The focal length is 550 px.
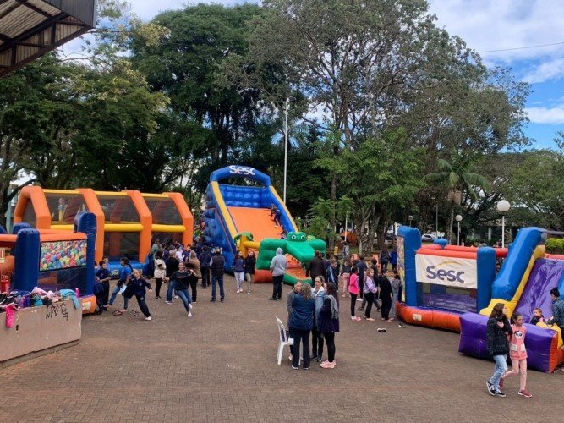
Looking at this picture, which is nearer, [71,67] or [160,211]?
[160,211]

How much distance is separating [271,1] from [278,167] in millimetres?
12102

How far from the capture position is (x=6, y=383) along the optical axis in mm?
8157

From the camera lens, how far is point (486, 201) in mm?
42937

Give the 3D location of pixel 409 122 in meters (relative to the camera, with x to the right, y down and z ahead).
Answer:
(7.95, -5.56, 33.93)

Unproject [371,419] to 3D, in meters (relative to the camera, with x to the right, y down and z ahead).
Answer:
(1.15, 2.67, 7.03)

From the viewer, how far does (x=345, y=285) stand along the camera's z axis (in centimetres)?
1676

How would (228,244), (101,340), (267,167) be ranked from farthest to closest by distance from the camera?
1. (267,167)
2. (228,244)
3. (101,340)

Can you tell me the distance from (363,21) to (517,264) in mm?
23232

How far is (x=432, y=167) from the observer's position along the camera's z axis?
38.1 metres

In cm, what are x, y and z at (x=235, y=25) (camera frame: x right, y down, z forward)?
(-347, -1388, 4115)

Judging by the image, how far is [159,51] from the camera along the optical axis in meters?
38.5

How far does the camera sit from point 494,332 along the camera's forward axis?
809cm

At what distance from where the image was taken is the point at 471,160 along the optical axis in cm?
3515

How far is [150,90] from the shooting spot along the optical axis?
3804 centimetres

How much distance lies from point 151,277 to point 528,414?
13972 millimetres

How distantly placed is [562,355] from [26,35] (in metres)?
14.1

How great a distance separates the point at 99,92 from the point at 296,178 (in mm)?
16169

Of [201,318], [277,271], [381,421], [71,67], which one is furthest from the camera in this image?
[71,67]

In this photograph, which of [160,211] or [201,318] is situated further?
[160,211]

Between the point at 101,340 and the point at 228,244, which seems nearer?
the point at 101,340

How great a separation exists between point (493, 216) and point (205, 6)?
28112 millimetres

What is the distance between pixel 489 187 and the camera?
3601 cm
